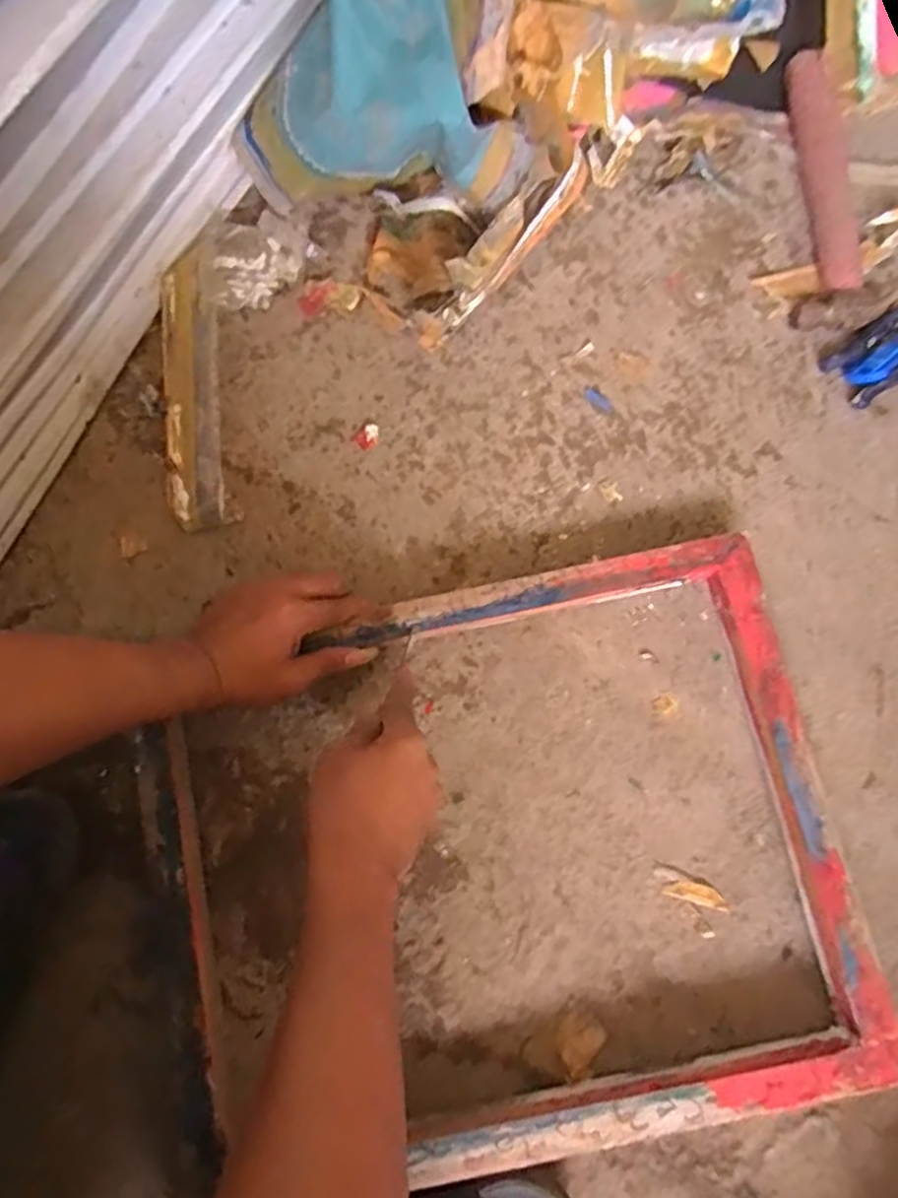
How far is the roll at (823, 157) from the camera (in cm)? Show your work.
Endpoints: (803, 51), (843, 290)
True span: about 21.6 cm
Apparent span = sqrt((843 - 803)^2 + (290 - 51)^2) = 242 px
Focal length: about 720 px
Distance = focal length * true span / apparent span = 720 * 21.6 / 242 = 64.3 cm
